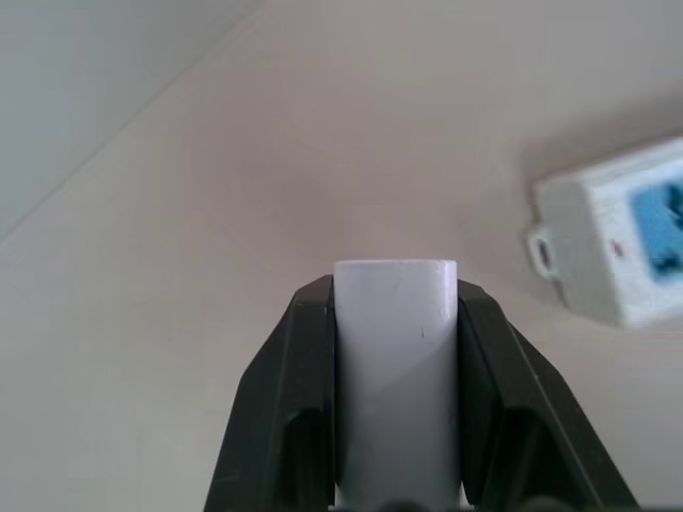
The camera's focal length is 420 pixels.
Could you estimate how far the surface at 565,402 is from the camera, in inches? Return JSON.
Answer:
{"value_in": 2.4}
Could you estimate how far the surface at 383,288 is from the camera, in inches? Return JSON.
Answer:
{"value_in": 2.9}
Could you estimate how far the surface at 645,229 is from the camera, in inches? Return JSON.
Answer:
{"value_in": 5.6}
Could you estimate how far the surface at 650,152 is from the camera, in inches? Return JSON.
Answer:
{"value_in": 5.8}
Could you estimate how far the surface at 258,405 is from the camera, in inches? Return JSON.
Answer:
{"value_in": 2.4}
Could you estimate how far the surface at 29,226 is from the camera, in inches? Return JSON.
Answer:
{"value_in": 6.5}
